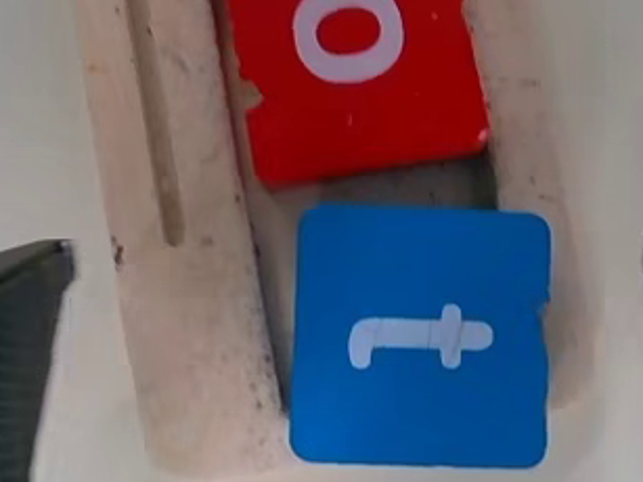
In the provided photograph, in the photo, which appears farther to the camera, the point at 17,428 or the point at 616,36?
the point at 616,36

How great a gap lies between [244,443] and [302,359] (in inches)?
0.65

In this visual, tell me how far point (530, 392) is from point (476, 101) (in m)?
0.037

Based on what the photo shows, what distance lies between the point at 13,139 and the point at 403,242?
2.38 inches

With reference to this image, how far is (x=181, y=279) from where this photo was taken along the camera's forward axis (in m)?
0.109

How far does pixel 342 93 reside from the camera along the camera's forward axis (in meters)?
0.106

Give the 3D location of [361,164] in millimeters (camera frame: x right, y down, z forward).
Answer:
(5, -10, 106)

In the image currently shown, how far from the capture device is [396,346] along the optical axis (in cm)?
9.9

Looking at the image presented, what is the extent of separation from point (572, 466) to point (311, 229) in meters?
0.050

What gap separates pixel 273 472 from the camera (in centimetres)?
11.4

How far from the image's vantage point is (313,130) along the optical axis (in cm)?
10.6

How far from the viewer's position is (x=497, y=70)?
0.366 feet

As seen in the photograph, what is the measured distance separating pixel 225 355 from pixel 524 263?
0.130 feet

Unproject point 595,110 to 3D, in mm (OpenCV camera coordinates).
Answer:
(39, -19, 117)

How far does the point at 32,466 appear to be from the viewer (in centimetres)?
8.8

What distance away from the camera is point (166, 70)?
0.111 m

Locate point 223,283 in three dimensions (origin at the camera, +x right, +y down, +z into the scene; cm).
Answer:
(-1.3, 0.6, 10.9)

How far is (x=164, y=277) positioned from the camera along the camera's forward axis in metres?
0.109

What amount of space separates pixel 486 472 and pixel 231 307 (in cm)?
4.2
